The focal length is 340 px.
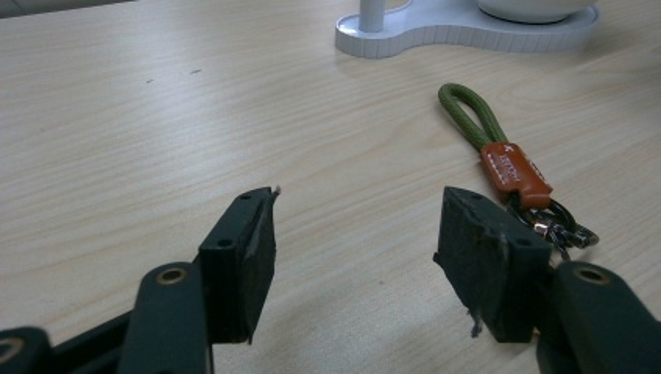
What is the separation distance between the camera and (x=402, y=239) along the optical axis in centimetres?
14.2

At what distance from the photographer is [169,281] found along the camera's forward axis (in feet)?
0.212

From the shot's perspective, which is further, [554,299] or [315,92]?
[315,92]

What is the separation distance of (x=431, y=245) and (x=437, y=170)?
0.047 m

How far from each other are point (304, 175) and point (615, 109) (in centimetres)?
20.3

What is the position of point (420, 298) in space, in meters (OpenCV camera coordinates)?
(0.033, 0.041, 0.123)

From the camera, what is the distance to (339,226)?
0.146m

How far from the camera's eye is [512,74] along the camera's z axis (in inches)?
9.59

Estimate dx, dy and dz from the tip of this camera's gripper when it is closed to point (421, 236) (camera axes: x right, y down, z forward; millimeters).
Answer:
(28, 14, 30)

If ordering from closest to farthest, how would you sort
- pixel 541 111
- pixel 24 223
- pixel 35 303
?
pixel 35 303 < pixel 24 223 < pixel 541 111

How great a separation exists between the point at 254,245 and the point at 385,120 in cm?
14.6

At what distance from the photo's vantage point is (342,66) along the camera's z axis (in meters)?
0.252

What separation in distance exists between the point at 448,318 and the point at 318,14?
1.009 ft

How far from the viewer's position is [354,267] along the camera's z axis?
13.2 cm

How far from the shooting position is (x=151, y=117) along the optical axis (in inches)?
8.15

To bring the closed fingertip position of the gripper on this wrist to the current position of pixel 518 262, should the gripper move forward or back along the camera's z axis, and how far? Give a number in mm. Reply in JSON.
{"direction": "back", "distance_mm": 46}

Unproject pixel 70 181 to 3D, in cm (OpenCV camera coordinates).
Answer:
(-13.0, -0.2, 16.8)

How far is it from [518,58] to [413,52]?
82 mm

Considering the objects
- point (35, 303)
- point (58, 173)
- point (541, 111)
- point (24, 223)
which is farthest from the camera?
point (541, 111)

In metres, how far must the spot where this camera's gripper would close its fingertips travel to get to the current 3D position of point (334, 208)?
0.043

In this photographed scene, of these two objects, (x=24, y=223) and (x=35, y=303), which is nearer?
(x=35, y=303)

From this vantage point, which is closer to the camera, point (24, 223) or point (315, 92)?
point (24, 223)

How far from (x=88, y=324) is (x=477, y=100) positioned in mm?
220

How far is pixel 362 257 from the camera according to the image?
0.444ft

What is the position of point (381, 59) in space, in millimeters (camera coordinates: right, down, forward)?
(40, -97, 259)

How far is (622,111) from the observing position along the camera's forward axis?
0.694 feet

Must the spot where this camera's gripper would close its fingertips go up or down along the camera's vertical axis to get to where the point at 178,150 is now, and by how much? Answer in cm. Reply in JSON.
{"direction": "up", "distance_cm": 2.6}
